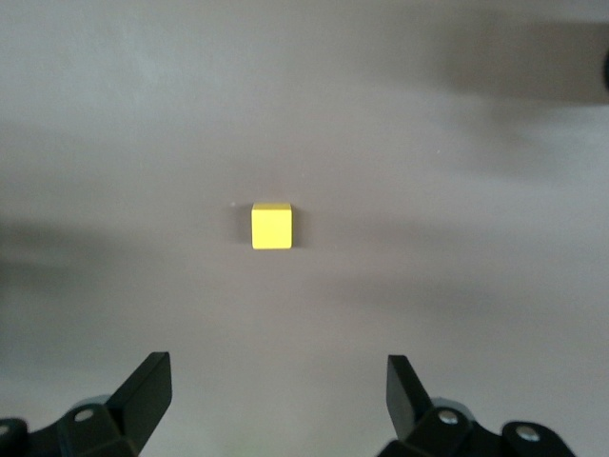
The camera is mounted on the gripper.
The cube at pixel <271, 228> sits 46.1 centimetres from the camera.
The segment joining the cube at pixel <271, 228> and point <397, 122> has a length of 21.2 centimetres.
Point <199, 52> lies at a distance from point <248, 209> of about 20.5 centimetres.
From the lens, point <397, 122> is about 47.7 centimetres away.
From the look of it, point <412, 110> is 47.3 centimetres from the camera.
From the lens, point <415, 236> is about 51.3 centimetres away.
The direct distance between point <415, 236> and point <43, 335> works out to 56.2 centimetres.
